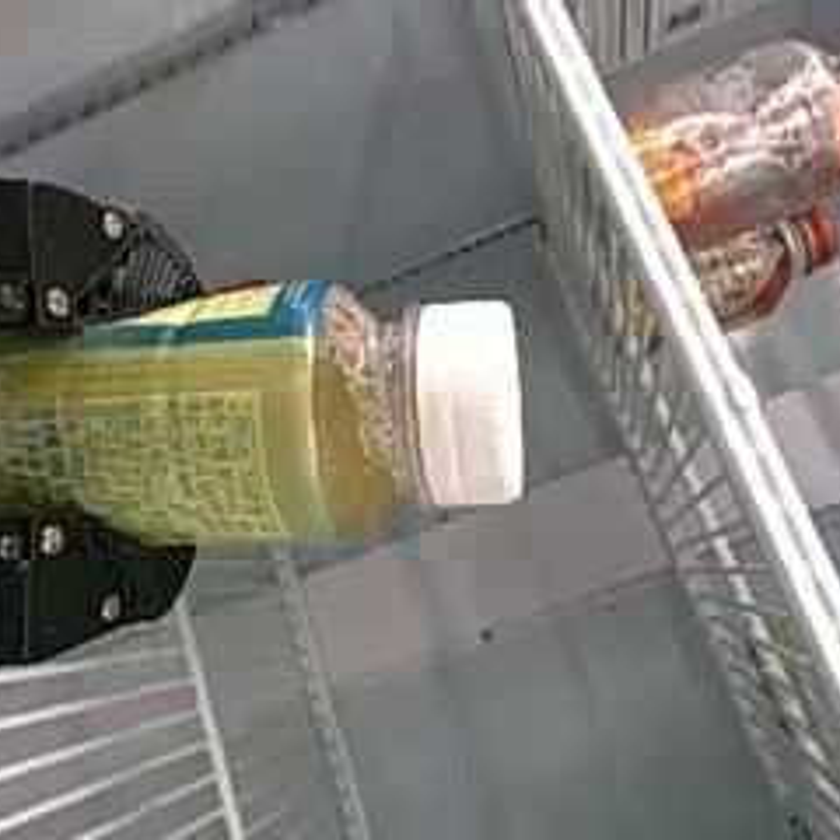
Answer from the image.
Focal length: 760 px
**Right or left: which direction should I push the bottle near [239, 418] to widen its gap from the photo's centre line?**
left

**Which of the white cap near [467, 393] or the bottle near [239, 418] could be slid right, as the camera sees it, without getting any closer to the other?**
the white cap

